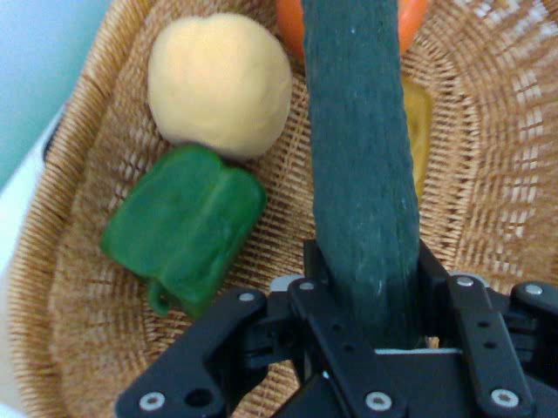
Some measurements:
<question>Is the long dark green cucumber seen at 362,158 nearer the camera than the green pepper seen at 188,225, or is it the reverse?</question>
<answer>Pretty sure it's the long dark green cucumber.</answer>
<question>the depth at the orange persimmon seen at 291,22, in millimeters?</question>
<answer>About 290 millimeters.</answer>
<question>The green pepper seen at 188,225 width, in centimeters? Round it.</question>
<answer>Around 6 centimeters across.</answer>
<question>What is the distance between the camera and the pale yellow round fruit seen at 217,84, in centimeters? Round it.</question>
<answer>Somewhere near 26 centimeters.</answer>
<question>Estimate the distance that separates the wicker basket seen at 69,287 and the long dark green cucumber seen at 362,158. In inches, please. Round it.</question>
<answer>Just about 7 inches.</answer>
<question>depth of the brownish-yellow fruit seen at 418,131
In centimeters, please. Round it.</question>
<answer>The depth is 27 centimeters.</answer>
